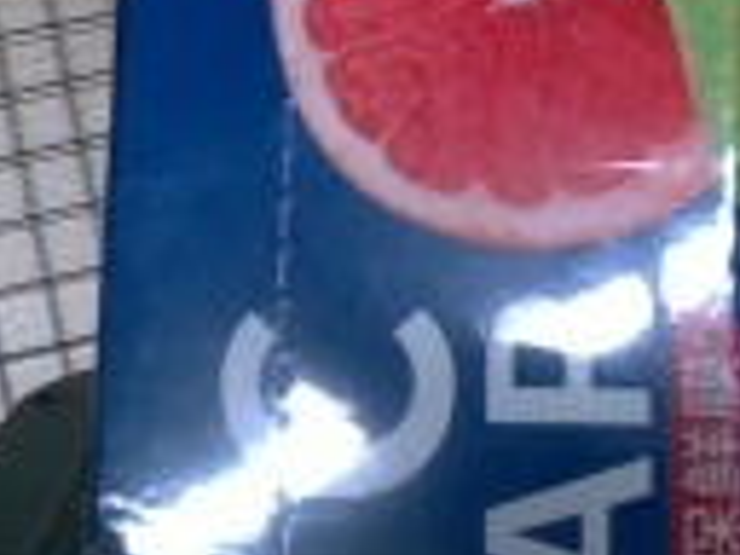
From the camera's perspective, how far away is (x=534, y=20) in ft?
0.238

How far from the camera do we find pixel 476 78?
7.2 centimetres

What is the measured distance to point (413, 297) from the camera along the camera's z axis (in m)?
0.069

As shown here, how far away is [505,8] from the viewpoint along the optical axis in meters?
0.073

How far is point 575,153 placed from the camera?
71mm

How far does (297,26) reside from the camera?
0.072 m

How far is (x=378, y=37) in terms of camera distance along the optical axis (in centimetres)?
7.2
